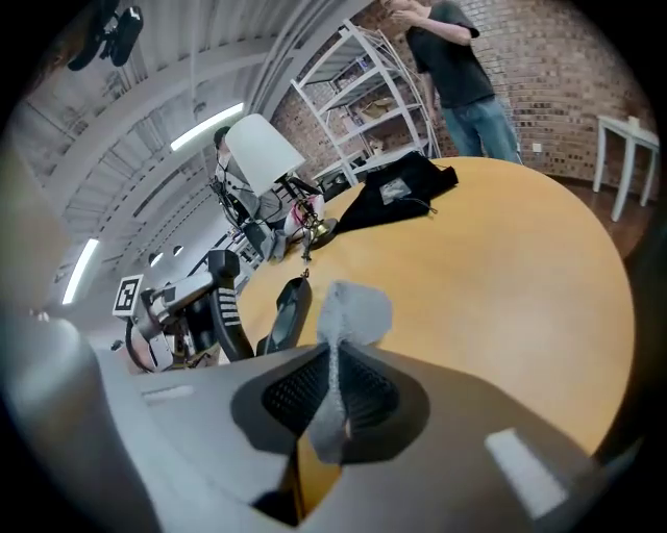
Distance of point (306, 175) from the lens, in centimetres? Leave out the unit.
350.8

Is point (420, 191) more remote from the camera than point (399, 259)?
yep

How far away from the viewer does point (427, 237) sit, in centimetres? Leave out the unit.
25.3

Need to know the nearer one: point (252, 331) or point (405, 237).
point (405, 237)

